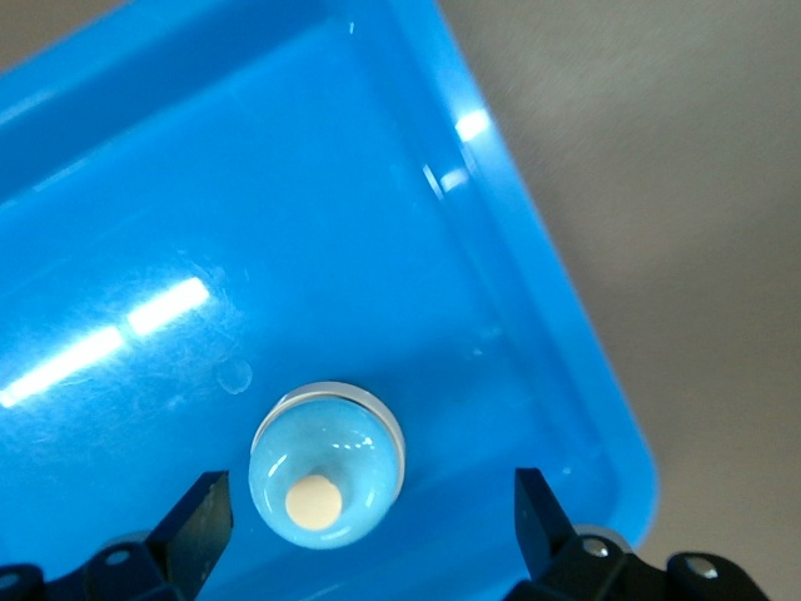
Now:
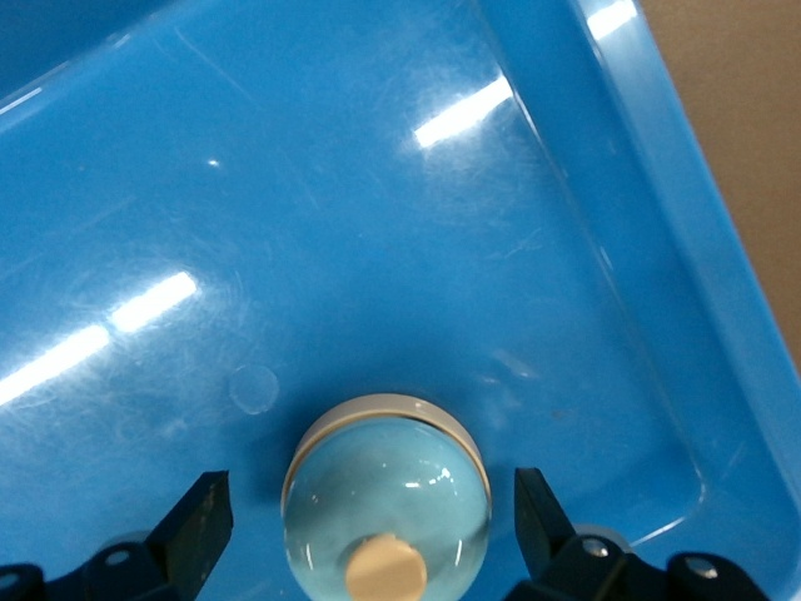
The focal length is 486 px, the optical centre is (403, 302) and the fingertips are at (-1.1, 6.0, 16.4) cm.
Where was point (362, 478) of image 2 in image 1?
[305, 438]
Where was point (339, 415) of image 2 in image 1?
[294, 394]
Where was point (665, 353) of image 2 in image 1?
[533, 357]
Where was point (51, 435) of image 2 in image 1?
[87, 405]
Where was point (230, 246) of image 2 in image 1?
[220, 270]
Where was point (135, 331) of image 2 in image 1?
[150, 330]
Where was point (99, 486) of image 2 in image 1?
[120, 444]
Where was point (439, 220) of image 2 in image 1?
[373, 255]
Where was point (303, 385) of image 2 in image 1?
[271, 373]
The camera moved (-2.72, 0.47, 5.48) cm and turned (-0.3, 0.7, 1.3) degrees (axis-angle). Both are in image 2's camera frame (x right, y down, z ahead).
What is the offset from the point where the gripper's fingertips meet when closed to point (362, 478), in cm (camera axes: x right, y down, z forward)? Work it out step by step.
In image 1: (305, 438)
Lens distortion: small
With the camera's turn undone = (305, 438) rotated by (0.3, -0.7, -1.3) degrees = (302, 438)
Parallax in x = 302 - 362 = -60 px
Pixels from centre = 302 - 403 = -101 px
Depth = (focal length * move right - pixels from centre * move ahead) / parallax = (486 * (-2.72) - (-101) * 5.48) / (-60) = (-1321.92 - (-553.48)) / (-60) = -768.44 / (-60) = 12.8 cm
Right of the camera = (x - centre x) * depth / focal length = (362 - 403) * 12.8 / 486 = -1.1 cm
Down from the camera = (y - centre y) * depth / focal length = (478 - 302) * 12.8 / 486 = 4.6 cm
From the fingertips = (right, down, depth) - fingertips = (-1.1, 4.6, 12.8) - (-1.1, 6.0, 16.4) = (0.0, -1.4, -3.6) cm
Between the fingers? maybe
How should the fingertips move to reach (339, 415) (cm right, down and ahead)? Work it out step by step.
In image 1: (294, 394)
Lens distortion: small
With the camera's turn undone = (294, 394) rotated by (0.3, -0.7, -1.3) degrees = (290, 394)
Parallax in x = 290 - 339 = -49 px
Pixels from centre = 290 - 403 = -113 px
Depth = (focal length * move right - pixels from centre * move ahead) / parallax = (486 * (-2.72) - (-113) * 5.48) / (-49) = (-1321.92 - (-619.24)) / (-49) = -702.68 / (-49) = 14.3 cm
Right of the camera = (x - centre x) * depth / focal length = (339 - 403) * 14.3 / 486 = -1.9 cm
Down from the camera = (y - centre y) * depth / focal length = (415 - 302) * 14.3 / 486 = 3.3 cm
From the fingertips = (right, down, depth) - fingertips = (-1.9, 3.3, 14.3) - (-1.1, 6.0, 16.4) = (-0.8, -2.7, -2.1) cm
Between the fingers? no
